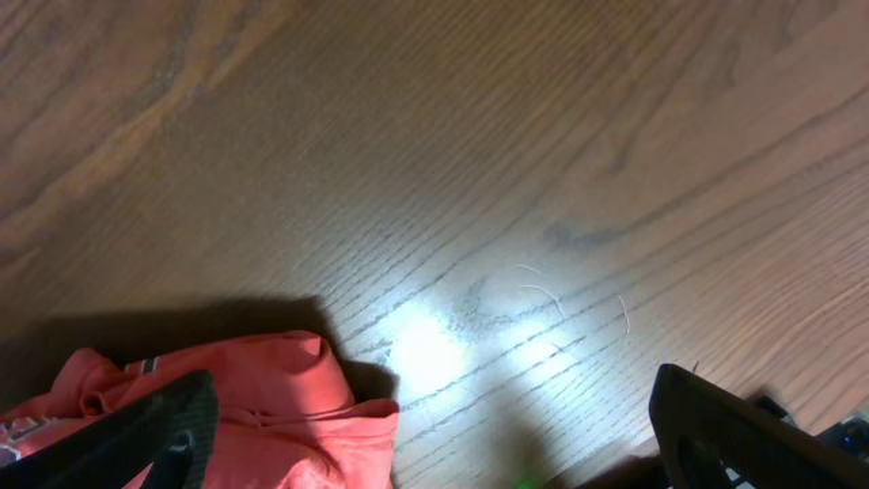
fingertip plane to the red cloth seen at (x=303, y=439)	0.115 meters.
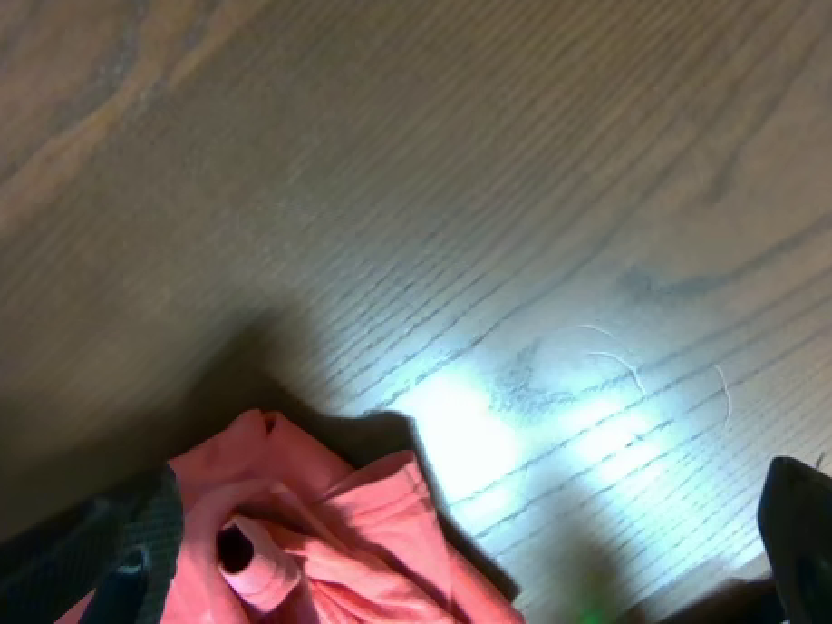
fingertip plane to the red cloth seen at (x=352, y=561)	0.115 meters.
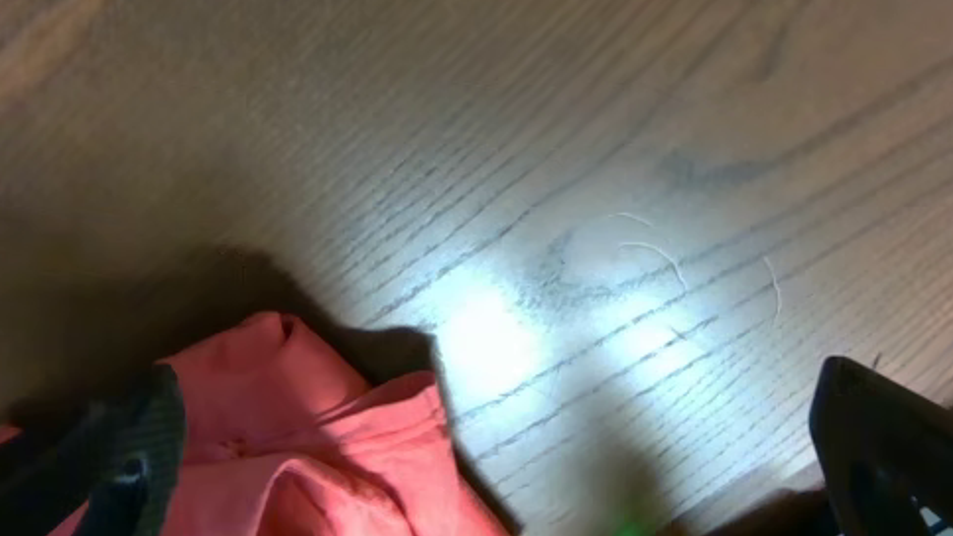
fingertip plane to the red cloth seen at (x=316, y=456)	0.121 meters.
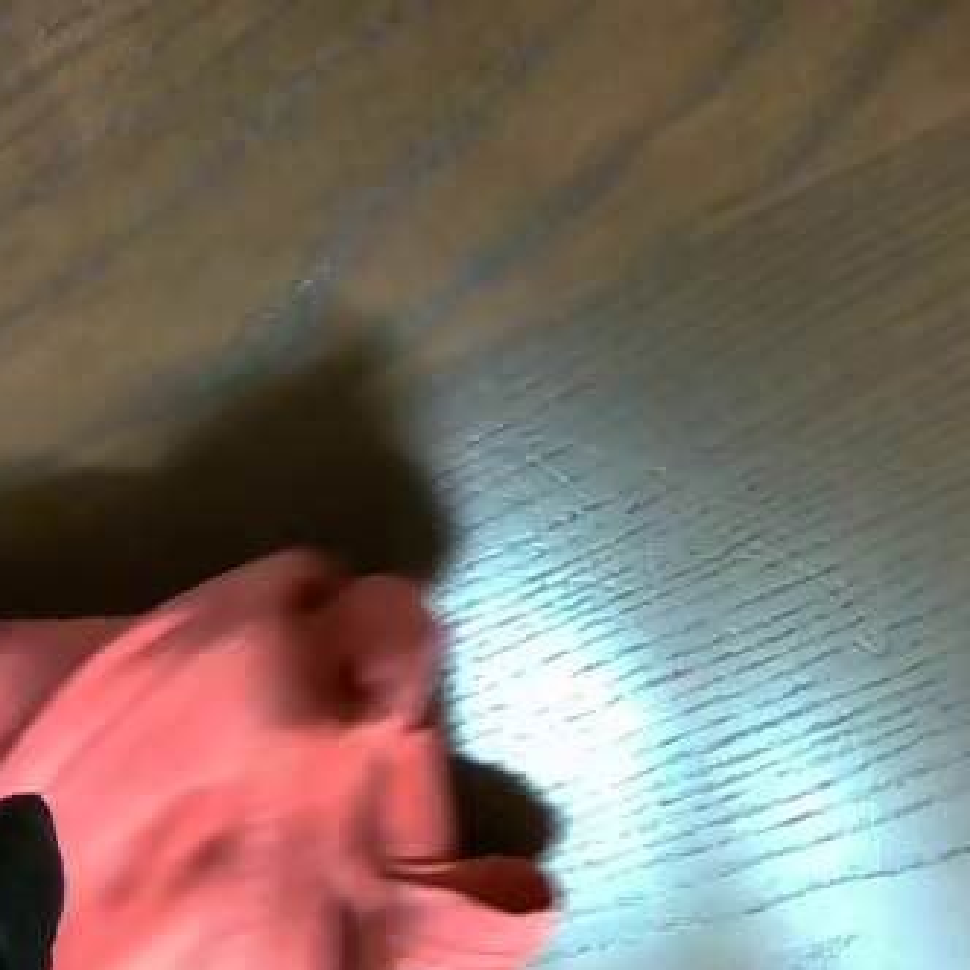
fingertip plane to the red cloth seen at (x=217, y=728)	0.087 meters.
